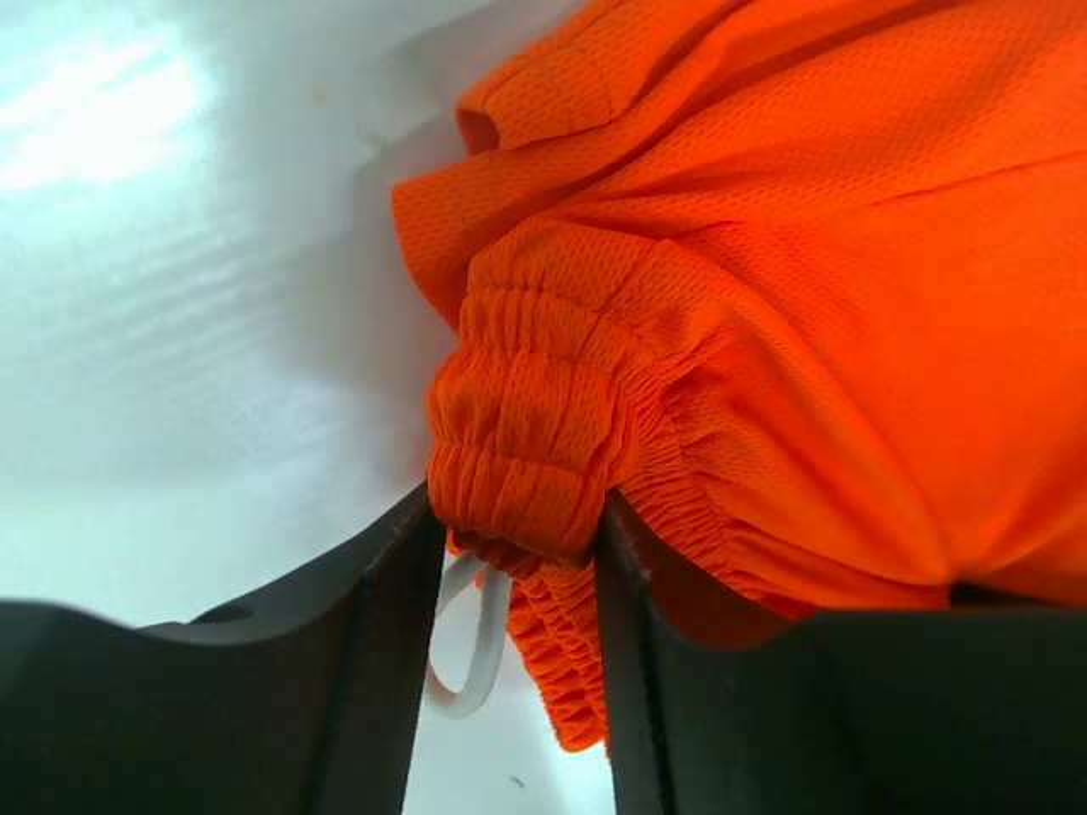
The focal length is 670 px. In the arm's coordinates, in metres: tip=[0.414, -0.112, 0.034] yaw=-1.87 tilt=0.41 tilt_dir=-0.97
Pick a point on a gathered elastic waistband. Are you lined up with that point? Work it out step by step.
Gathered elastic waistband: pixel (529, 460)
Going straight down, the gripper lands at: (516, 488)
Error right in the image: about 0.000 m
Error up in the image: about 0.017 m
Image right, in the arm's axes = (cos(yaw), sin(yaw)) = (cos(-1.87), sin(-1.87)) = (-0.295, -0.956)
Image up, in the arm's axes = (-sin(yaw), cos(yaw)) = (0.956, -0.295)
Move = error right * image right + error up * image up = 0.000 * (-0.295, -0.956) + 0.017 * (0.956, -0.295) = (0.016, -0.005) m
Target = tip + move = (0.414, -0.112) + (0.016, -0.005) = (0.430, -0.117) m
Length of the move = sqrt(0.016^2 + (-0.005)^2) = 0.017 m
Lined up (within 0.02 m)? 0.017 < 0.02, so yes
